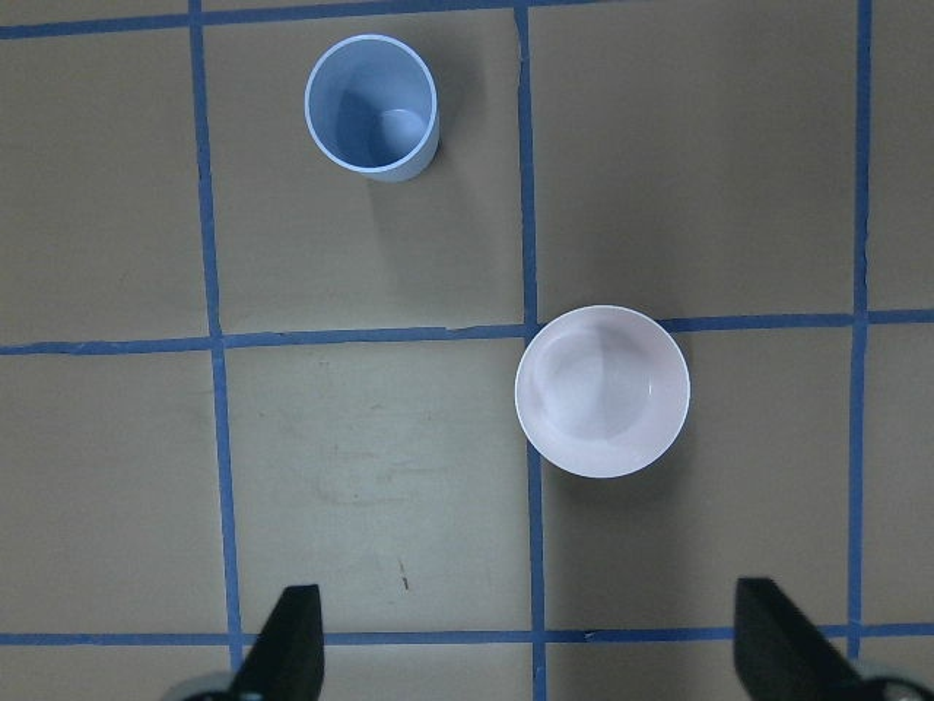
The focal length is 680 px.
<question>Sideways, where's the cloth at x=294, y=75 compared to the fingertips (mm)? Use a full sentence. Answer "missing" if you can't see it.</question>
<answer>missing</answer>
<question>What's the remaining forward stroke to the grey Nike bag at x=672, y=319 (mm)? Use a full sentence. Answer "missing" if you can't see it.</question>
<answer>missing</answer>
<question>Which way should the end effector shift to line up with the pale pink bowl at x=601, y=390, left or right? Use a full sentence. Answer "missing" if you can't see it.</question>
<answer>Relative to the end effector, the pale pink bowl at x=601, y=390 falls on the right.</answer>
